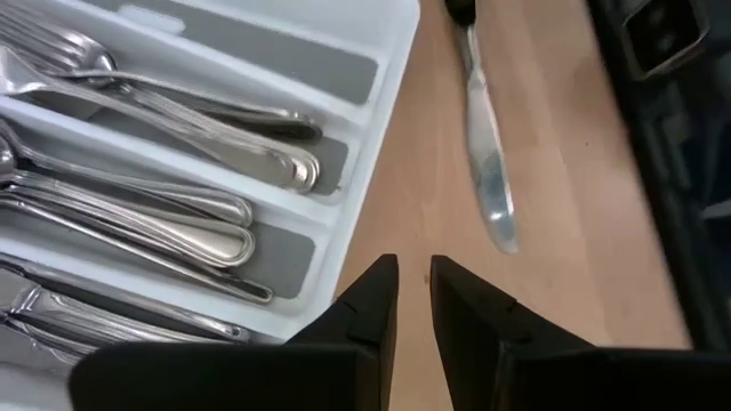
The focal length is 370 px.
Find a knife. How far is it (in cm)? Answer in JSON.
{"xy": [483, 133], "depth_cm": 22.8}
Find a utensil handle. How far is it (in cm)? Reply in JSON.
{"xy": [242, 289], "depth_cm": 18.8}
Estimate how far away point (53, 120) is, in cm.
17.4
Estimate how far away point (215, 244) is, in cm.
19.0
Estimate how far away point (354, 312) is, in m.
0.070
